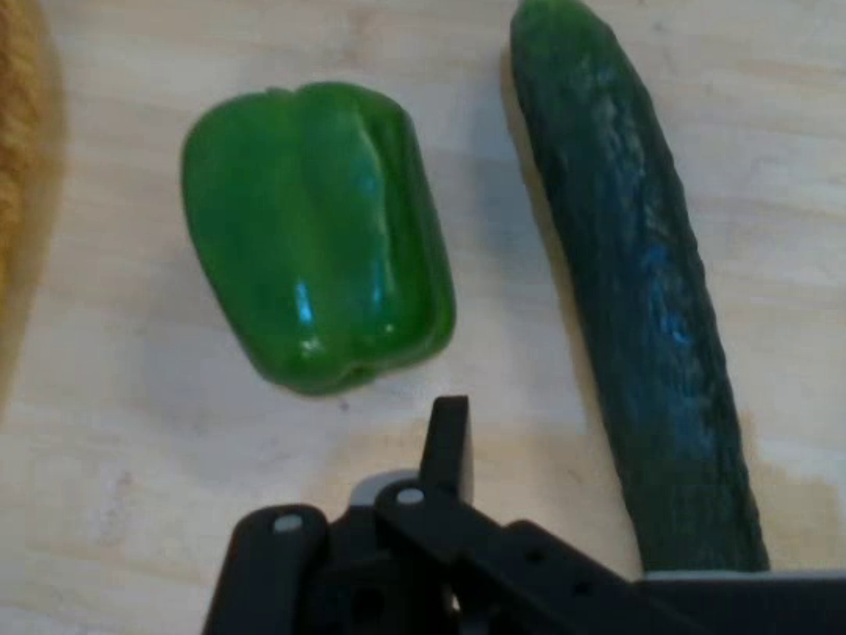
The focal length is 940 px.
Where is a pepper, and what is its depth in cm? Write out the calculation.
Pixel: (315, 229)
Edges: (277, 89), (356, 384)
Size in pixels = √((356 − 277)² + (384 − 89)²) = 305 px
Physical size ≈ 8.7 cm
Depth = focal length × physical size ÷ size in pixels = 940 × 8.7 ÷ 305 = 26.8 cm
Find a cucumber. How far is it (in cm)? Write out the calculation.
Pixel: (599, 149)
Edges: (576, 295), (701, 261)
Size in pixels = √((701 − 576)² + (295 − 261)²) = 130 px
Physical size ≈ 3.6 cm
Depth = focal length × physical size ÷ size in pixels = 940 × 3.6 ÷ 130 = 26.0 cm
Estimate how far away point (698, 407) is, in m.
0.250
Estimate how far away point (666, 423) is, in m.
0.251
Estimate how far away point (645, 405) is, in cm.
25.4
